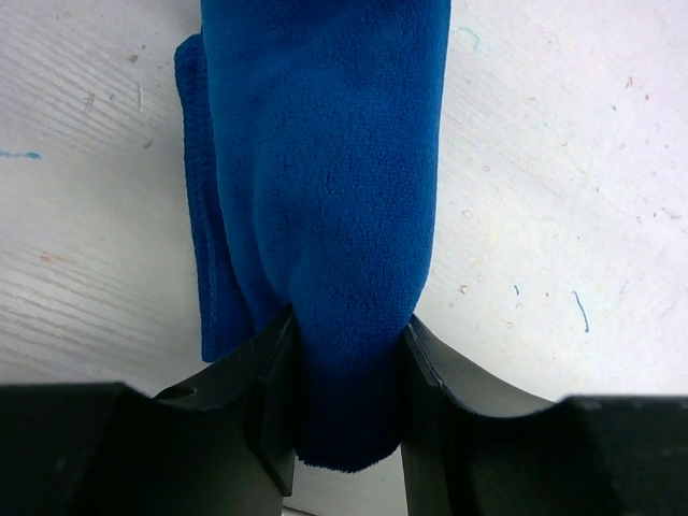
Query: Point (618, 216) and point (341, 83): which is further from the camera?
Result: Point (618, 216).
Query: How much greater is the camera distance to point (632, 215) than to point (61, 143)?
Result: 9.0cm.
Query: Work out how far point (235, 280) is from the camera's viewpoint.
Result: 15.3cm.
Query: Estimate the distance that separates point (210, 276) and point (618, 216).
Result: 21.7cm.
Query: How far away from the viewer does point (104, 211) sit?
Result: 15.1cm.
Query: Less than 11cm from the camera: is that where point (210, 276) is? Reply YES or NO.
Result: NO.
